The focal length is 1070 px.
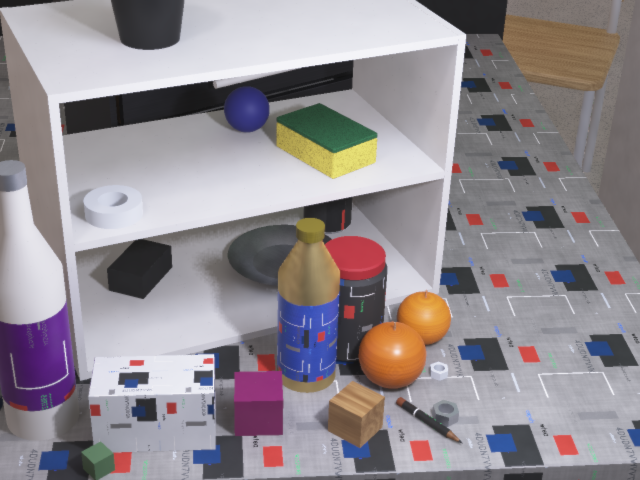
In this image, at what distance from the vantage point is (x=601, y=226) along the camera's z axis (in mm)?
1523

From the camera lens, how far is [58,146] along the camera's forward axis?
1.049 meters

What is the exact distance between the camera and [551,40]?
3.082 metres

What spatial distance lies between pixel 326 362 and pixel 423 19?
15.88 inches

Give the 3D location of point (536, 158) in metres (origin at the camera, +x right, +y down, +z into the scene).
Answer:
(0.341, -0.129, 1.695)

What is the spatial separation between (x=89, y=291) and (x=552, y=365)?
56.9 centimetres

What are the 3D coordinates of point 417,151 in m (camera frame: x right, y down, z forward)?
(0.119, -0.108, 1.313)

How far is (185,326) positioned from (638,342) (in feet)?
1.784

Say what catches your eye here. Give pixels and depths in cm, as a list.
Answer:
- bottle (308, 311): 113.7 cm
- box (139, 268): 131.9 cm

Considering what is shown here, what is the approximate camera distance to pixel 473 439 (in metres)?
1.139

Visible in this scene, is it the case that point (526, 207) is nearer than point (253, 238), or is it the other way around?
point (253, 238)

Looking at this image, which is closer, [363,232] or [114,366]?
[114,366]

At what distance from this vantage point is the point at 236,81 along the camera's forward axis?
4.964 feet

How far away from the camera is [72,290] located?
1.139 m

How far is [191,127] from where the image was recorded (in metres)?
1.351

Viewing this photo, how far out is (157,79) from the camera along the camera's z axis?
3.474 ft

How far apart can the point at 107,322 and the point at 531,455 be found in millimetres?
516

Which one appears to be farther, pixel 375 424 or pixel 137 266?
pixel 137 266
